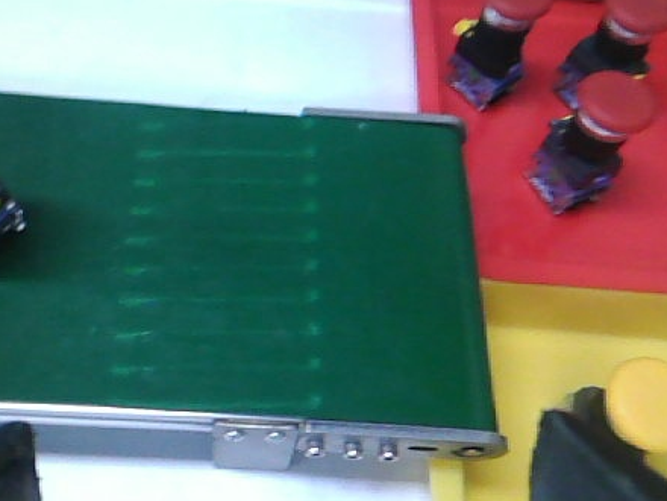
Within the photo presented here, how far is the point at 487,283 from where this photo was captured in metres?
0.37

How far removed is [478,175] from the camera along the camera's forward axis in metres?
0.43

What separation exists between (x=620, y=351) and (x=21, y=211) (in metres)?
0.29

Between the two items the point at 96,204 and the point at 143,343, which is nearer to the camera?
the point at 143,343

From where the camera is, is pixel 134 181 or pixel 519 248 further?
pixel 519 248

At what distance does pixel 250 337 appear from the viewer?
0.30 meters

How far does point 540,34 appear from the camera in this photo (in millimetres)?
498

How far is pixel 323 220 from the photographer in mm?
327

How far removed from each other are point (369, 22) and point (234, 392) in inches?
11.54

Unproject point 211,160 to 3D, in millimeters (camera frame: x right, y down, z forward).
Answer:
(-55, -41, 334)

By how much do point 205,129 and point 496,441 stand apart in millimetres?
183

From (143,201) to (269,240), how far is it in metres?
0.06

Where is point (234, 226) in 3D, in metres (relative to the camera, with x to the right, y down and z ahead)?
(-0.043, -0.010, 0.319)

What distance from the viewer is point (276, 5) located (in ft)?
1.59

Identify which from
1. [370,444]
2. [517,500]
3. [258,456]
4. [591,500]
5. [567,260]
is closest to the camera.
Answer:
[591,500]

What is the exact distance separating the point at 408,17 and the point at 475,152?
113 mm

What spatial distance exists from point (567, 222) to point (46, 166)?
27.5 cm

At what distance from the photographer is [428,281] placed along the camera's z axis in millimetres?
319

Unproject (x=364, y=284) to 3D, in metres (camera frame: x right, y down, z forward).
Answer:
(0.013, 0.014, 0.315)

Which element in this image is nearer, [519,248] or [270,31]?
[519,248]

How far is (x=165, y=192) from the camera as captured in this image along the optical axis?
322mm

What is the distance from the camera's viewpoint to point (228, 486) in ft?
1.09

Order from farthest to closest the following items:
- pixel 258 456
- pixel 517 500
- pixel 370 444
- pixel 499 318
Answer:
pixel 499 318 > pixel 517 500 > pixel 258 456 > pixel 370 444
